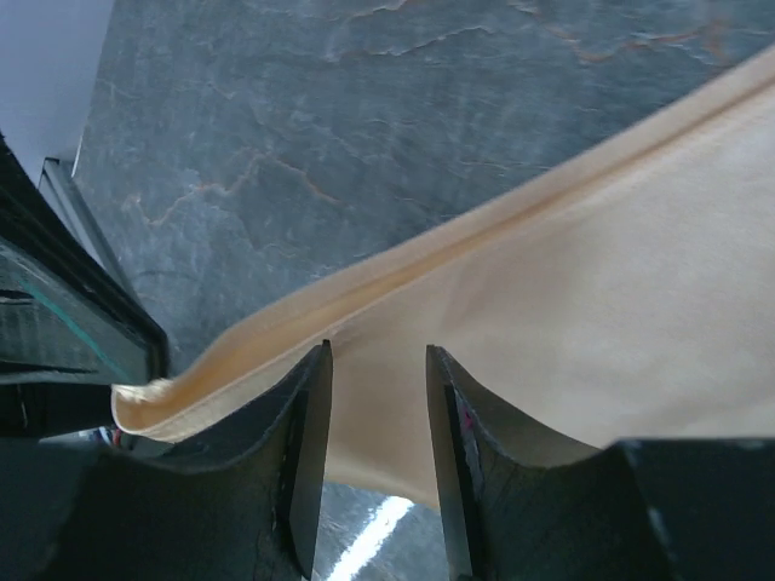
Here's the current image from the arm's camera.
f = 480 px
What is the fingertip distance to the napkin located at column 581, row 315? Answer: 7.5cm
